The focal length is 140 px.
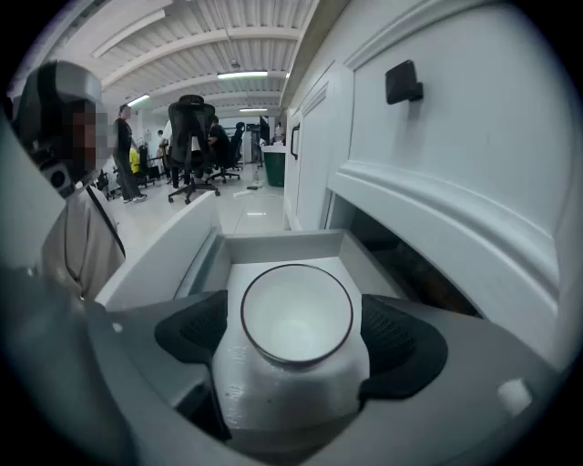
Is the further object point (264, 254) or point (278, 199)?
point (278, 199)

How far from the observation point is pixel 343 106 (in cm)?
14.5

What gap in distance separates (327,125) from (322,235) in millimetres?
199

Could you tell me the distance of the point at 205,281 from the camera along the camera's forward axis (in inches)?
5.39

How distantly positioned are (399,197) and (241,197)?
6.129 feet

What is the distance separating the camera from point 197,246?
152 mm

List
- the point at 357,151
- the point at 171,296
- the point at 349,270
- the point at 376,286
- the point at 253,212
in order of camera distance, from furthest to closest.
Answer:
1. the point at 253,212
2. the point at 349,270
3. the point at 376,286
4. the point at 357,151
5. the point at 171,296

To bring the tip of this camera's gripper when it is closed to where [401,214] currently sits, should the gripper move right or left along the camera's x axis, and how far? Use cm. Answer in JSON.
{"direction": "right", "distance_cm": 8.8}

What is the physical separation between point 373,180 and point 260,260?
214 mm

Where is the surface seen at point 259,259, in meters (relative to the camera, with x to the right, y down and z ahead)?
(-0.060, 0.052, 0.243)

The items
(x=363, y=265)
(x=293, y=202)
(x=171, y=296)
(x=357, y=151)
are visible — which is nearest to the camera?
(x=171, y=296)

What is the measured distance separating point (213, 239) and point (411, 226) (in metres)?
0.22

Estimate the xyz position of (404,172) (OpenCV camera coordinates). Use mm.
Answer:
(88, -46, 86)

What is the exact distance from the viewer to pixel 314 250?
0.25 m

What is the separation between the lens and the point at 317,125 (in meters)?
0.25

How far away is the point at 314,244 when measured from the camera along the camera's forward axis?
0.25 metres

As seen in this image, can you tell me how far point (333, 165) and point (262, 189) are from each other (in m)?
2.00

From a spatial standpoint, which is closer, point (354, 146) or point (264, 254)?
point (354, 146)

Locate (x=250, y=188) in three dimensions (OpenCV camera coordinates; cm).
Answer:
(-66.2, -68.3, 209.7)

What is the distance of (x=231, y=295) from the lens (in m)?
0.19

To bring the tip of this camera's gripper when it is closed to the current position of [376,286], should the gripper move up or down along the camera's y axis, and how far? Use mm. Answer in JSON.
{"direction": "down", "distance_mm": 23}

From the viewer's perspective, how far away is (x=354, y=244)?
0.22 meters

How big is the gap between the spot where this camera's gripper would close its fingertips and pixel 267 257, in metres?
0.14

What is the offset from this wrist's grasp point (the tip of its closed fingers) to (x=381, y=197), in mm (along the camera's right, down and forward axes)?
(85, -83, 0)

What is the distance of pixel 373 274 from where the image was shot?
0.18m

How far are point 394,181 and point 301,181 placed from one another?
356 millimetres

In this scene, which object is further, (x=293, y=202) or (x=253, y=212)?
(x=253, y=212)
